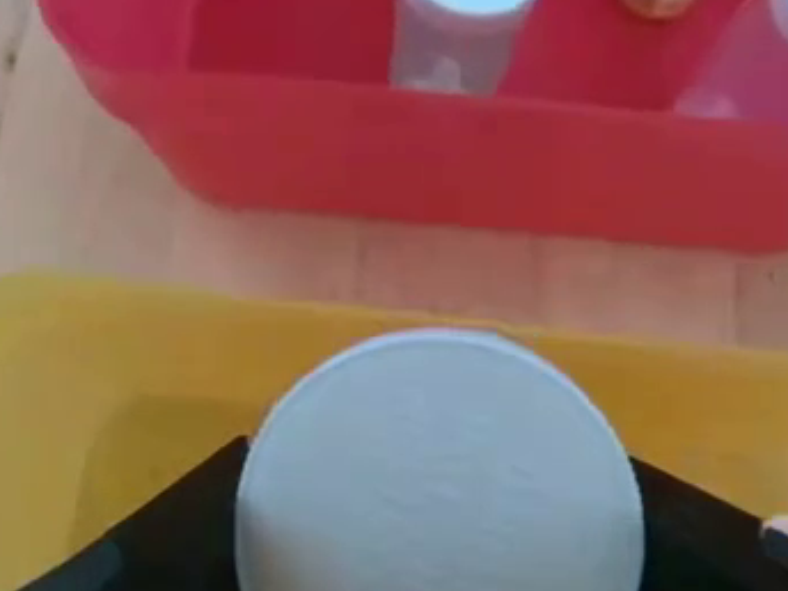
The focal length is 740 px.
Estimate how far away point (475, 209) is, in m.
0.167
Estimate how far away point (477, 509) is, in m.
0.077
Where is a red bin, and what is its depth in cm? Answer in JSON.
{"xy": [221, 28], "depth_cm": 19.5}
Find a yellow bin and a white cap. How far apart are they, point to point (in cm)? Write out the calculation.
Yellow bin: at (21, 367), depth ≈ 14.4 cm
White cap: at (445, 528), depth ≈ 7.7 cm
Difference in the image plane ≈ 7.5 cm
Depth difference = 14.4 − 7.7 = 6.7 cm
Distance = √(difference in the image plane² + depth difference²) = √(7.5² + 6.7²) = 10.1 cm
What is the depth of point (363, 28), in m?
0.197
